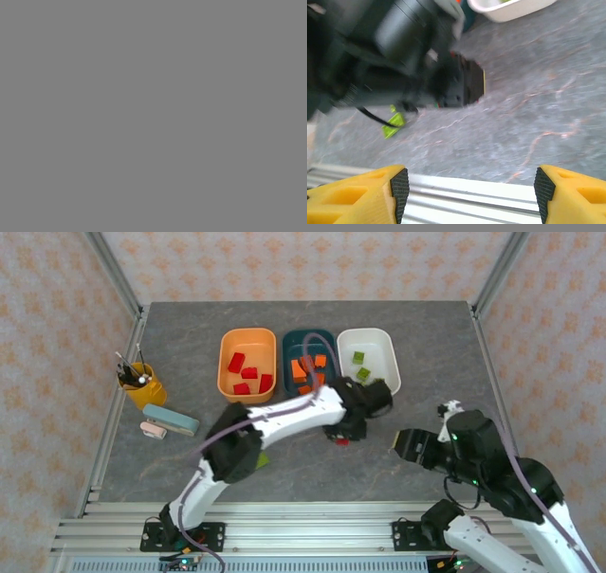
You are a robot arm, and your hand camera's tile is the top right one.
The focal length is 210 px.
- Tell me how the hand must move, in its own frame, to be at the white tub near (531, 4). Use m. Count right and down and forward as positive.
= 0.095, -0.063, 0.283
